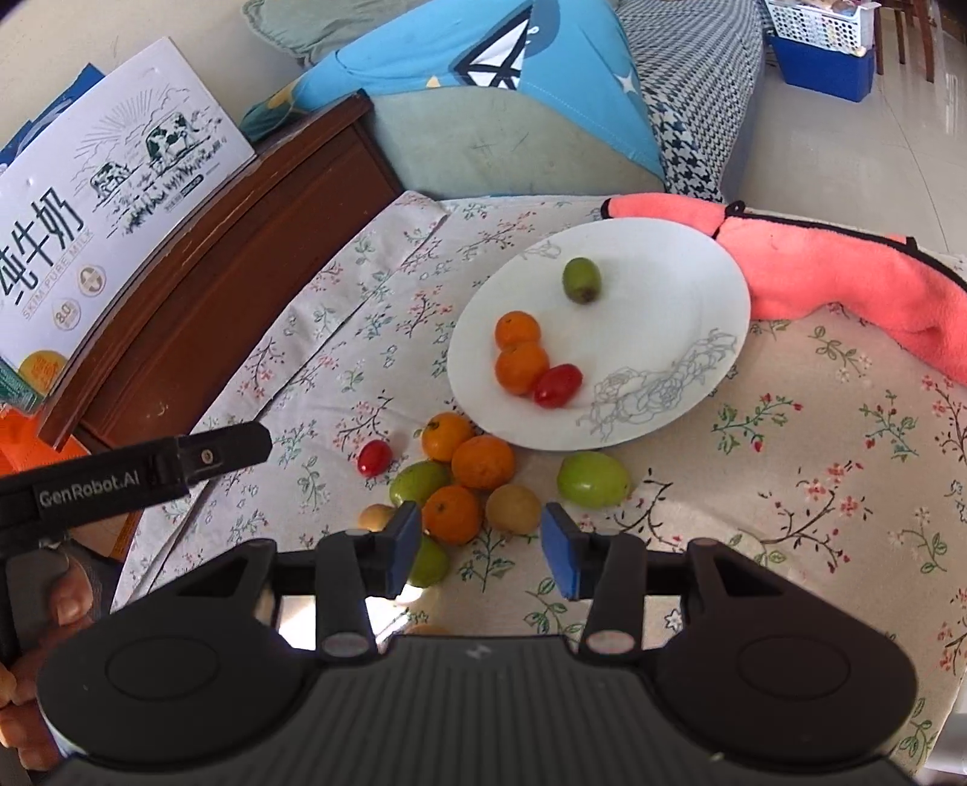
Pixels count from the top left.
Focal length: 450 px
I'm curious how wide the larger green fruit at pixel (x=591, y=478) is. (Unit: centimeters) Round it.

Probably around 4 cm.

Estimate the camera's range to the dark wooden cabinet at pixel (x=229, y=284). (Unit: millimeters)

388 mm.

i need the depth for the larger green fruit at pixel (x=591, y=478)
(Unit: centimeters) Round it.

That's 21 cm.

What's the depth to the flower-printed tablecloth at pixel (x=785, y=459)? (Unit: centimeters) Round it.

Its depth is about 19 cm.

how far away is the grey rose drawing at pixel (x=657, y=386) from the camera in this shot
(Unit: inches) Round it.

The depth is 9 in.

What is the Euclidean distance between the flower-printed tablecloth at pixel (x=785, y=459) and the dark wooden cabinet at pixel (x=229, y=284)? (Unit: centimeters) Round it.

approx 47 cm

